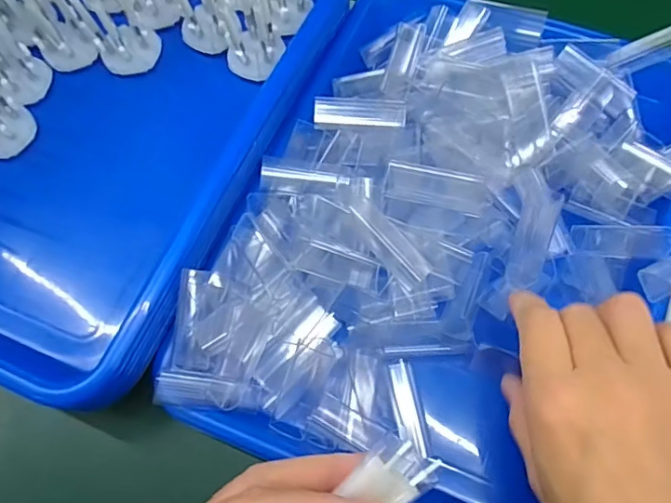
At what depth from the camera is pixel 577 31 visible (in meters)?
0.346

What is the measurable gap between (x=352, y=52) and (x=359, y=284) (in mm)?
177

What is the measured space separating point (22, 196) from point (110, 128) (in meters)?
0.070

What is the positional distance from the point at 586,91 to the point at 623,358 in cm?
18.5

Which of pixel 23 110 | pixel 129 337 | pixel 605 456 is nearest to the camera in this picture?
pixel 605 456

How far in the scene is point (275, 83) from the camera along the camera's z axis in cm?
33.6

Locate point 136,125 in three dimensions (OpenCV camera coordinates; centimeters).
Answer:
(-13.5, -8.5, 37.8)

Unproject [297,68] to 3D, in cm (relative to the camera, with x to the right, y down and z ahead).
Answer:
(-2.3, -11.6, 34.7)

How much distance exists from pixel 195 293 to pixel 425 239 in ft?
0.441

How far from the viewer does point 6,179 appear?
35.3cm

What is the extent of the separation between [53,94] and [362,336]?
0.263 m

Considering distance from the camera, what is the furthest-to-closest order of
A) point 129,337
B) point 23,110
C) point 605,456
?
point 23,110 > point 129,337 > point 605,456

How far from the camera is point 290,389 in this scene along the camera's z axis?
0.956 feet

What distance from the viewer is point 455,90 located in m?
0.338

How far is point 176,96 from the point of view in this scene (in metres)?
0.380

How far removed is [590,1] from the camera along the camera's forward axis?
113.0 centimetres

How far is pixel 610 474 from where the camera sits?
18.8 centimetres

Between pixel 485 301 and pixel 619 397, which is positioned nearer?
pixel 619 397

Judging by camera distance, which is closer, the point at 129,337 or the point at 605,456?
the point at 605,456

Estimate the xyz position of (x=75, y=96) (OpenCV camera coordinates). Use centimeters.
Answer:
(-17.2, -10.3, 37.4)

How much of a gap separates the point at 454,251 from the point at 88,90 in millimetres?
267

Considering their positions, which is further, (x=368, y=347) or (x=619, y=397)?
(x=368, y=347)

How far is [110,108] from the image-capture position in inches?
14.79
